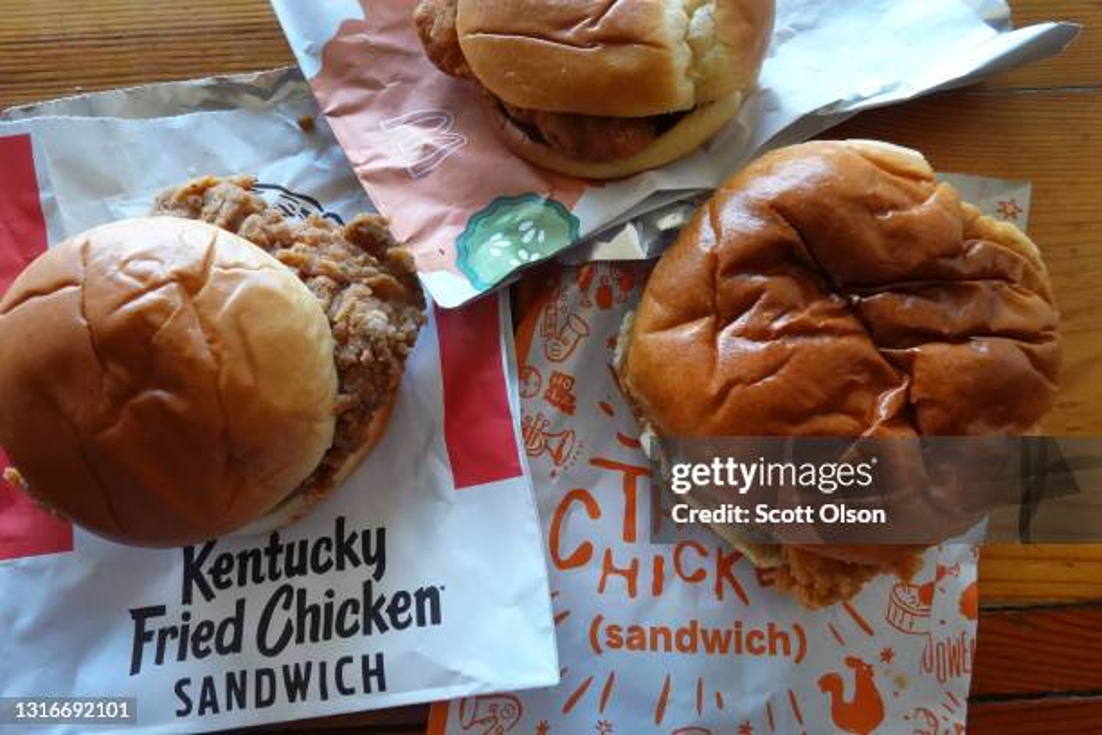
Input: width of the glossy brown bun at (845,317), in millimetres? No need to be exact. Reply in plain English.
Output: Looks like 114 millimetres.
